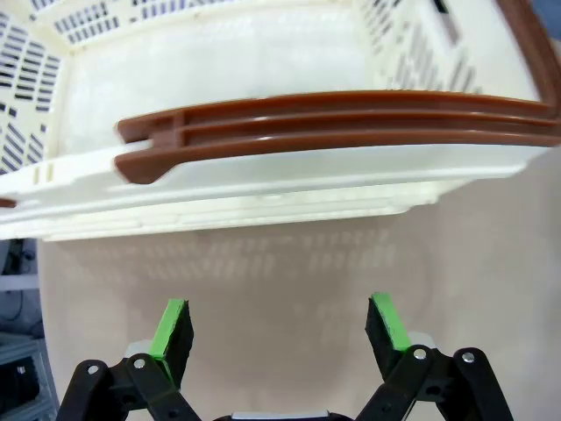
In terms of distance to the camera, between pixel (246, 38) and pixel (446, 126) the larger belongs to pixel (246, 38).
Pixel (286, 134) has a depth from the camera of 0.076 metres.
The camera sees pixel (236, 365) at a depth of 0.263 metres.
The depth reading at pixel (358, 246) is 0.270 metres.
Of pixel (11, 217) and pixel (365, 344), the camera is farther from pixel (365, 344).
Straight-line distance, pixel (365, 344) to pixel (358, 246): 0.087 metres.
